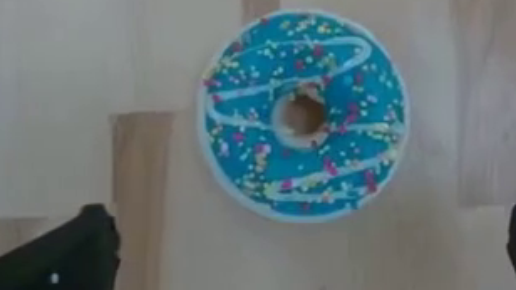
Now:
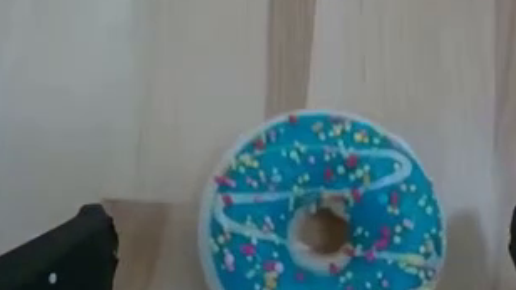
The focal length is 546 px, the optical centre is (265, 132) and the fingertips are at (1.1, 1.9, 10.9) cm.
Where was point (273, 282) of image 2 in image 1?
[263, 161]
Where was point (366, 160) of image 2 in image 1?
[329, 48]
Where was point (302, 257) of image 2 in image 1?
[287, 138]
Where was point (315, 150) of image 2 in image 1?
[285, 45]
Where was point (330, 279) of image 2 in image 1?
[312, 153]
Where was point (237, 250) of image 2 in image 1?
[229, 139]
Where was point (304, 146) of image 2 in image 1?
[275, 44]
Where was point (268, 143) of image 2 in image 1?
[245, 45]
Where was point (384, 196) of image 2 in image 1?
[349, 78]
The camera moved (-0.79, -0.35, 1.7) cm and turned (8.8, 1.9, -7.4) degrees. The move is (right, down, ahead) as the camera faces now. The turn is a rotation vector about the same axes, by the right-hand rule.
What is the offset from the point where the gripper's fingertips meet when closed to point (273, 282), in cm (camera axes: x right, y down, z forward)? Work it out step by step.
Same point in image 1: (263, 161)
Lens distortion: small
Corrected for the turn = (263, 161) rotated by (-8.8, -1.9, 7.4) degrees = (235, 245)
Disparity in x = 235 - 273 = -38 px
Pixels from centre = 235 - 265 = -30 px
Depth = (focal length · move right - pixels from centre · move ahead) / disparity = (546 · (-0.79) - (-30) · 1.7) / (-38) = (-431.34 - (-51)) / (-38) = -380.34 / (-38) = 10.0 cm
Right of the camera = (x - centre x) · depth / focal length = (273 - 265) · 10.0 / 546 = 0.1 cm
Down from the camera = (y - centre y) · depth / focal length = (282 - 132) · 10.0 / 546 = 2.7 cm
From the fingertips = (right, down, depth) - fingertips = (0.1, 2.7, 10.0) - (1.1, 1.9, 10.9) = (-1.0, 0.8, -0.9) cm
Between the fingers? yes
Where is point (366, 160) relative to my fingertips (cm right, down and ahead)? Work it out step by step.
Same point in image 1: (329, 48)
Lens distortion: small
Corrected for the turn = (329, 48) rotated by (-8.8, -1.9, 7.4) degrees = (315, 140)
Disparity in x = 315 - 366 = -51 px
Pixels from centre = 315 - 265 = 50 px
Depth = (focal length · move right - pixels from centre · move ahead) / disparity = (546 · (-0.79) - 50 · 1.7) / (-51) = (-431.34 - 85) / (-51) = -516.34 / (-51) = 10.1 cm
Right of the camera = (x - centre x) · depth / focal length = (366 - 265) · 10.1 / 546 = 1.9 cm
Down from the camera = (y - centre y) · depth / focal length = (160 - 132) · 10.1 / 546 = 0.5 cm
From the fingertips = (right, down, depth) - fingertips = (1.9, 0.5, 10.1) - (1.1, 1.9, 10.9) = (0.8, -1.4, -0.8) cm
Between the fingers? maybe
